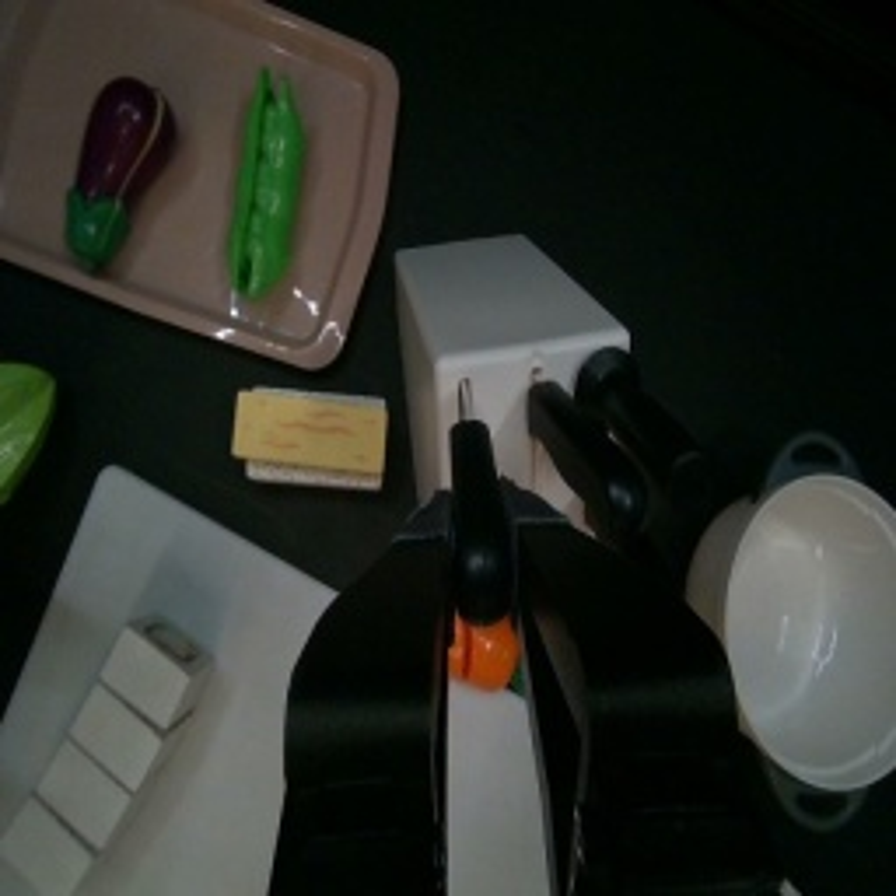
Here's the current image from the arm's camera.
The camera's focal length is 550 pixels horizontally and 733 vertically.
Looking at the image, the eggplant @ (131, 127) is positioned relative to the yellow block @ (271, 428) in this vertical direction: up.
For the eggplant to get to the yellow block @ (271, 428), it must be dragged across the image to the right.
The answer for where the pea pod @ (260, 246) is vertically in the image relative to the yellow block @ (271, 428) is up.
